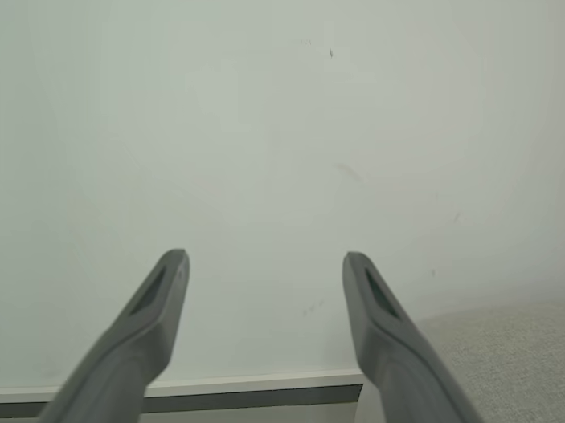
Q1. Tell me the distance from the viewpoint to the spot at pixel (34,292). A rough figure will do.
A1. 25in

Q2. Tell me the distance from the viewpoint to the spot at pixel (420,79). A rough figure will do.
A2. 21in

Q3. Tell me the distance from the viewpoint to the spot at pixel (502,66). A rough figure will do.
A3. 21in

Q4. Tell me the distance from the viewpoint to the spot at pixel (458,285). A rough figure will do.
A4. 25in

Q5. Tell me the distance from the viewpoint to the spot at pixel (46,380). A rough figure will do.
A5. 27in

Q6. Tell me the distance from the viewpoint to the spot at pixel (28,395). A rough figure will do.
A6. 27in

